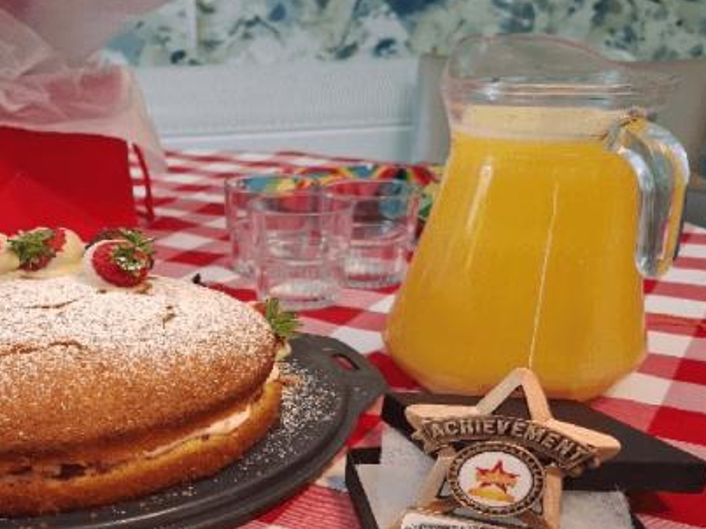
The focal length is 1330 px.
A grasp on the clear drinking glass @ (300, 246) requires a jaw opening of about three inches.
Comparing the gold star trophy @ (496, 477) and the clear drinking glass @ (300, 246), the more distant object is the clear drinking glass.
